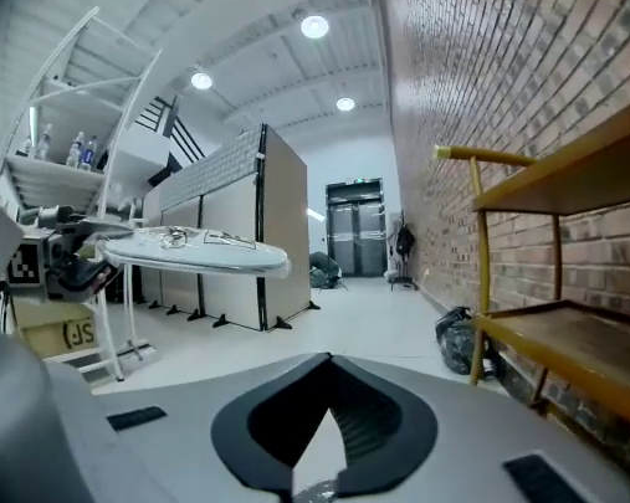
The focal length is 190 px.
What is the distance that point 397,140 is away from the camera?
4260 millimetres

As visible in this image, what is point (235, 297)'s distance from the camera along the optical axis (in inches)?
59.99

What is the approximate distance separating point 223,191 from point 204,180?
16.12 inches

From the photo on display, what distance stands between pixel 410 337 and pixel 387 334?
6.80 inches

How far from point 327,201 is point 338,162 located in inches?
54.59

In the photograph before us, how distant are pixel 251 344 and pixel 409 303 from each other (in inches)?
71.73

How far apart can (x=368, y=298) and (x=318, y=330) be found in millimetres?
1376

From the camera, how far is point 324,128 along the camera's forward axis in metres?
6.045

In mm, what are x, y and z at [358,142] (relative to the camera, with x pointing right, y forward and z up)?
(1372, 5625, 3628)

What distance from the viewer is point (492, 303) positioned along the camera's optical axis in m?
0.659

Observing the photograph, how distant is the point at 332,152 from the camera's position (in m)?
5.939

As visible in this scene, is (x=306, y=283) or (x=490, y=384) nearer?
(x=490, y=384)

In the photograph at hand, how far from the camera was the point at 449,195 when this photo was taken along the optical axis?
4.071ft

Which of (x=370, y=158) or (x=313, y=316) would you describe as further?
(x=370, y=158)

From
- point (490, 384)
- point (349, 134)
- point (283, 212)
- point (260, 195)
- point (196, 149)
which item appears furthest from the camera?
point (349, 134)

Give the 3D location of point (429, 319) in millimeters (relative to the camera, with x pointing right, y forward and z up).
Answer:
(1008, 1420, -605)

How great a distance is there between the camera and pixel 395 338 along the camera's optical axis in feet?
3.762

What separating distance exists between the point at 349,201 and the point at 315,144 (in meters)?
2.479

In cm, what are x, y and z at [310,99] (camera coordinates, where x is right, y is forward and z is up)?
(-24.7, 514.6, 485.6)

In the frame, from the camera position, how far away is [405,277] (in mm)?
3098

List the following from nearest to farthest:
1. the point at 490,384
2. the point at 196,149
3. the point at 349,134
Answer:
the point at 490,384 < the point at 196,149 < the point at 349,134

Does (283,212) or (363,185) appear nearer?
(283,212)

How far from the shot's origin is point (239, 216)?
152.6 centimetres
